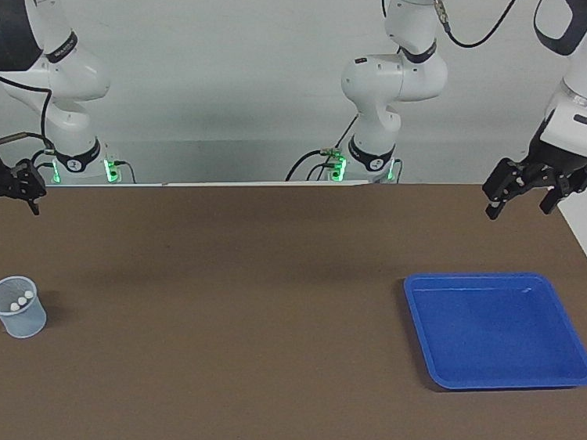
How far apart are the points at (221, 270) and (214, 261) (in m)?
0.031
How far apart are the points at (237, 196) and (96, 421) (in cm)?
64.3
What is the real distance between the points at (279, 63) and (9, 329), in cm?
125.3
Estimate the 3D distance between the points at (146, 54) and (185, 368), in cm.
115.6
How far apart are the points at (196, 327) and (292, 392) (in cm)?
23.7
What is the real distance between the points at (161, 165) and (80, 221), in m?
0.897
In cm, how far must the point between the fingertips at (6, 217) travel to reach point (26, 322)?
28.6
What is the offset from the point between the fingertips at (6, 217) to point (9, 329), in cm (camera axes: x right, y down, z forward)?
-8.8, 20.0, 20.2
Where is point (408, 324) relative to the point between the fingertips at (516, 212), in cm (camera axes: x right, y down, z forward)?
-7.2, 19.9, 25.6
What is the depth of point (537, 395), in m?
0.925
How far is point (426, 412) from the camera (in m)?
0.899
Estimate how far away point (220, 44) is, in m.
1.586
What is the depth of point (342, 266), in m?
1.103
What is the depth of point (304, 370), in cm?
95.0
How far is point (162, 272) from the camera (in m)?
1.081
